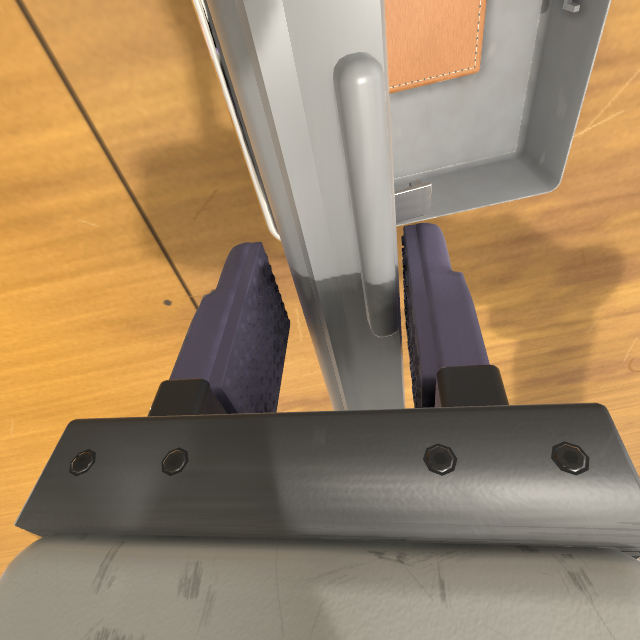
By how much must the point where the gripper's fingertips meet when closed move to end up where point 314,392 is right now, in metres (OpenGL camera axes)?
(-0.014, -0.110, -0.409)

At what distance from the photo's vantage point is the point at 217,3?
0.220 ft

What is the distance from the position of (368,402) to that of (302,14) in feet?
0.392

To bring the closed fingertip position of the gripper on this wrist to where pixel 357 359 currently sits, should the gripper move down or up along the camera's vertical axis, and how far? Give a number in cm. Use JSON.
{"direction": "down", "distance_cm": 2.6}

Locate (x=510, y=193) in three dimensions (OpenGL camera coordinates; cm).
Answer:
(14.1, 9.4, -29.7)

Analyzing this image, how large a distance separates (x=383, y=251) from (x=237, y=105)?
91 millimetres

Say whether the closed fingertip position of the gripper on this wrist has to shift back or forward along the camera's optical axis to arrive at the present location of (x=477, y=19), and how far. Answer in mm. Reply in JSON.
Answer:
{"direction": "forward", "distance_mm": 115}

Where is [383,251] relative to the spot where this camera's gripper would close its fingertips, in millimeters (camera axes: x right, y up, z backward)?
(8, 3, 39)

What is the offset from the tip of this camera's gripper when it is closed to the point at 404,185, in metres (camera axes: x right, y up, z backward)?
(0.062, 0.096, -0.193)

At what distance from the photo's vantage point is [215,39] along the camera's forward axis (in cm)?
12.8

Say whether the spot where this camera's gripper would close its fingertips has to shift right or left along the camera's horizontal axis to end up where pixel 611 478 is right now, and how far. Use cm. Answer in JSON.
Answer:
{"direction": "right", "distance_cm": 3.3}

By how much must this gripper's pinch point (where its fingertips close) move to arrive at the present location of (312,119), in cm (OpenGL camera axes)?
(-0.8, 2.5, 5.5)

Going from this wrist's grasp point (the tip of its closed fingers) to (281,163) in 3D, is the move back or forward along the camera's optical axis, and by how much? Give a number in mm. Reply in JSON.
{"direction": "back", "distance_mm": 48}

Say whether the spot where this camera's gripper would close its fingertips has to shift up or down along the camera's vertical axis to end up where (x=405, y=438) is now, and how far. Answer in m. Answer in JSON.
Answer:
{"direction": "down", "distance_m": 0.032}

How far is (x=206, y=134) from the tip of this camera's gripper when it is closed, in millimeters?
217

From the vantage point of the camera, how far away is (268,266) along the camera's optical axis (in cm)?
12.4

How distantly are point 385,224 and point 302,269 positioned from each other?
0.028 m

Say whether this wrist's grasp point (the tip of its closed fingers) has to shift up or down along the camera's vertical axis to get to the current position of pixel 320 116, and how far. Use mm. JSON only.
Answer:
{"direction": "up", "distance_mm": 26}

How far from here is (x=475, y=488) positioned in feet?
0.185

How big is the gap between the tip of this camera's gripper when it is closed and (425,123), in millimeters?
223
